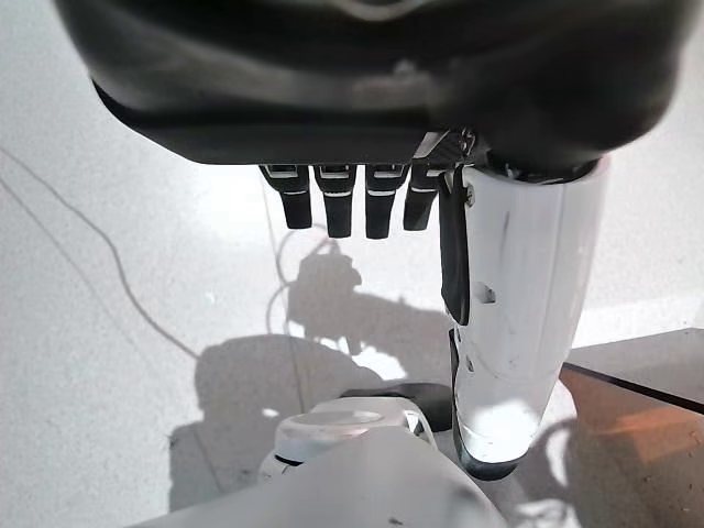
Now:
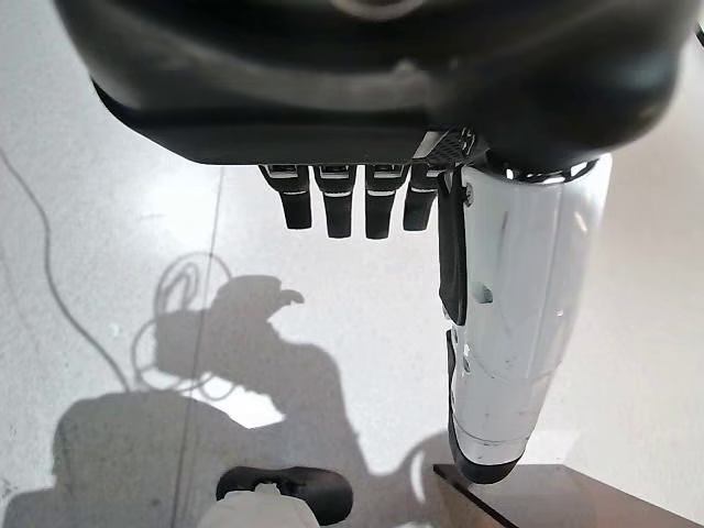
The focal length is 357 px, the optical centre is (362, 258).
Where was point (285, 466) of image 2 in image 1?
[390, 385]
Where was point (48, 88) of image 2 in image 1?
[85, 106]
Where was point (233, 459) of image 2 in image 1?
[342, 383]
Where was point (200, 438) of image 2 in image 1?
[310, 371]
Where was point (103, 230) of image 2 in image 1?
[172, 216]
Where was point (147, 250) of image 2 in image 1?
[213, 223]
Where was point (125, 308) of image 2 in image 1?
[213, 277]
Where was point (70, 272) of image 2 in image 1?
[159, 259]
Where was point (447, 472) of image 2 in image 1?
hidden
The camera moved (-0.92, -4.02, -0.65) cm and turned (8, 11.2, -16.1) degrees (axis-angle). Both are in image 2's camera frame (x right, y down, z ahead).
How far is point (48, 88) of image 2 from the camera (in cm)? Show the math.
In image 1: (85, 106)
Lens distortion: small
Without the rotation = (85, 106) rotated by (-8, -11.2, 16.1) degrees = (36, 54)
Disparity in y = 54 - 88 = -34 px
Pixels from centre = 54 - 258 = -204 px
Depth = (focal length · move down - pixels from centre · move ahead) / disparity = (357 · (-4.02) - (-204) · (-0.65)) / (-34) = (-1435.14 - 132.6) / (-34) = -1567.74 / (-34) = 46.1 cm
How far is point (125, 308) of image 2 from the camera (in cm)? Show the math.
In image 1: (213, 277)
Lens distortion: small
Without the rotation = (213, 277) rotated by (-8, -11.2, 16.1) degrees = (115, 274)
Disparity in y = 274 - 308 = -34 px
Pixels from centre = 274 - 258 = 16 px
Depth = (focal length · move down - pixels from centre · move ahead) / disparity = (357 · (-4.02) - 16 · (-0.65)) / (-34) = (-1435.14 - (-10.4)) / (-34) = -1424.74 / (-34) = 41.9 cm
